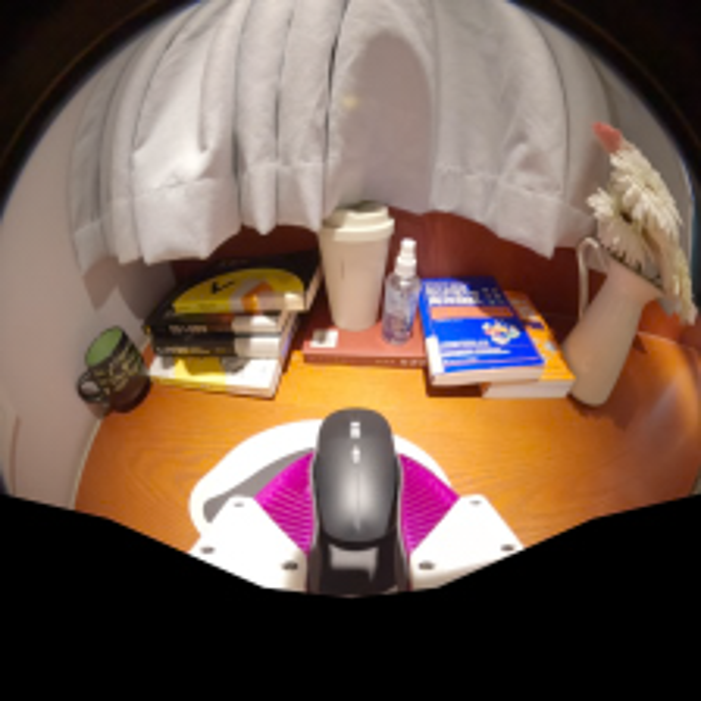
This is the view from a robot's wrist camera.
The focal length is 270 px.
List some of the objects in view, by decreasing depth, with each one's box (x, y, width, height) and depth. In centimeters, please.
1. red book: [304, 294, 122, 75]; 36.4 cm
2. black and yellow book: [144, 247, 178, 82]; 34.4 cm
3. blue book: [419, 275, 126, 110]; 32.8 cm
4. clear spray bottle: [382, 238, 37, 106]; 30.3 cm
5. orange book: [482, 291, 94, 106]; 28.7 cm
6. white travel cup: [319, 203, 75, 129]; 27.6 cm

